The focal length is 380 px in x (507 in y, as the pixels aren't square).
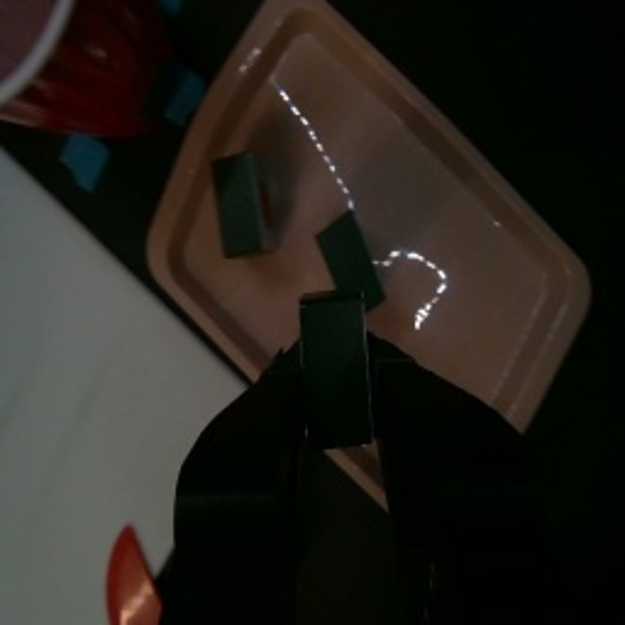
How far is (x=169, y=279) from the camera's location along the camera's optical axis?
0.706 feet

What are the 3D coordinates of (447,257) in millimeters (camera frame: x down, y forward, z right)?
(-24, 214, 75)

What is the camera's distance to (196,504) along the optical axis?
0.230 feet

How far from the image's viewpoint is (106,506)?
0.236 m

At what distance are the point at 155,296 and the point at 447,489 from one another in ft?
0.648

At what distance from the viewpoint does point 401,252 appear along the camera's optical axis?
0.215 m

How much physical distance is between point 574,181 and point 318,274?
14.6 cm

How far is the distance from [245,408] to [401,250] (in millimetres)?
145

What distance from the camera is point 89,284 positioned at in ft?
0.744

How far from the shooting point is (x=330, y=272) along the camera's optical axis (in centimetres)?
17.9

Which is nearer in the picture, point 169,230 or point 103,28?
point 103,28

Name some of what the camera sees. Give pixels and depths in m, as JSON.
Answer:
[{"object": "pink tray", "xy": [501, 306], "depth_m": 0.214}]

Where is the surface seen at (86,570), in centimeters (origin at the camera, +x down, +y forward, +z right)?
(12.2, 24.0, -14.5)

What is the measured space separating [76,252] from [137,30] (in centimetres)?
11.2

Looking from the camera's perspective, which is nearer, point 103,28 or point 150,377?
point 103,28

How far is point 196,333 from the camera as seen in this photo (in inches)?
8.87

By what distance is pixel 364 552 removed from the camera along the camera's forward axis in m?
0.229

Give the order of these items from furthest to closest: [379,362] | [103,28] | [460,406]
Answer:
1. [103,28]
2. [379,362]
3. [460,406]
